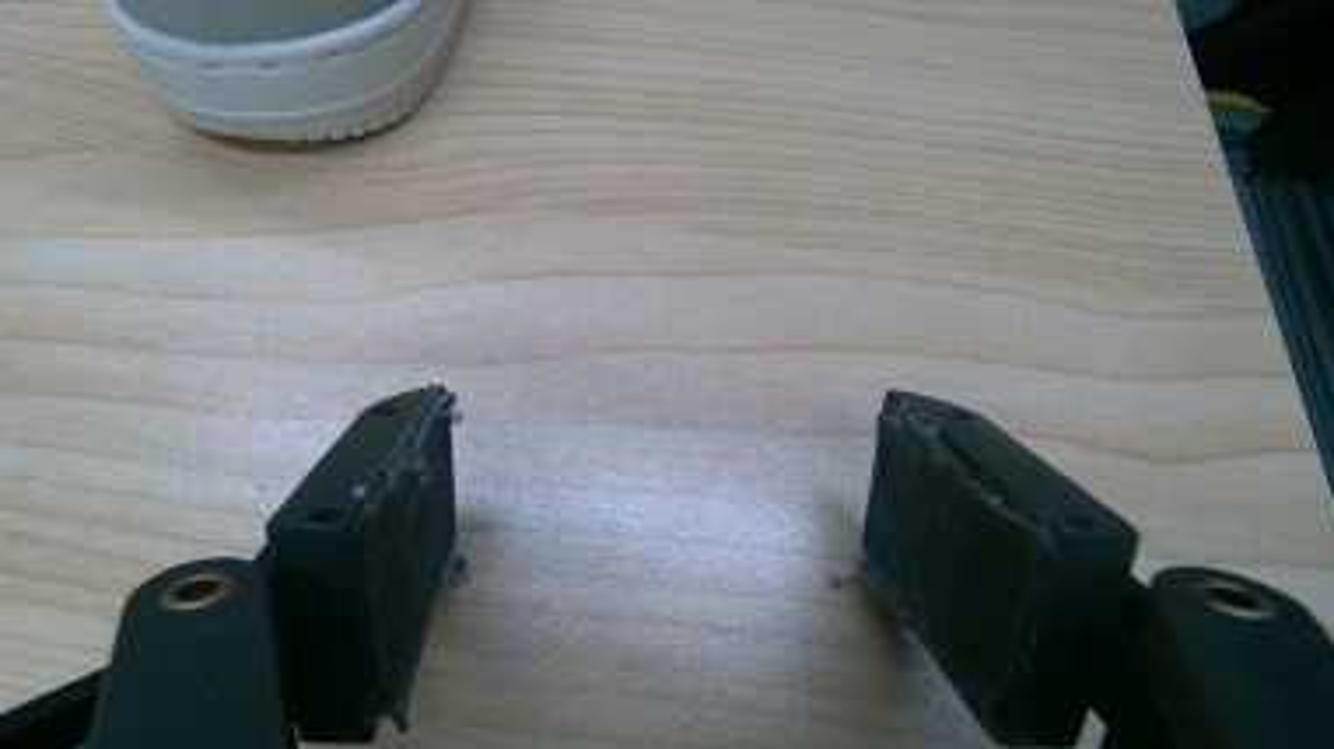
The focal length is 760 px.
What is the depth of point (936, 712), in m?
0.097
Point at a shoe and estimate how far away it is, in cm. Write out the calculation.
Pixel: (264, 68)
Edges: (145, 70), (439, 70)
Size in pixels = 439 - 145 = 294 px
Actual size: about 5.0 cm
Distance from the camera = focal length * actual size / size in pixels = 760 * 5.0 / 294 = 12.9 cm
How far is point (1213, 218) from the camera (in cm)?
14.0
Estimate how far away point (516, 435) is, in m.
0.116
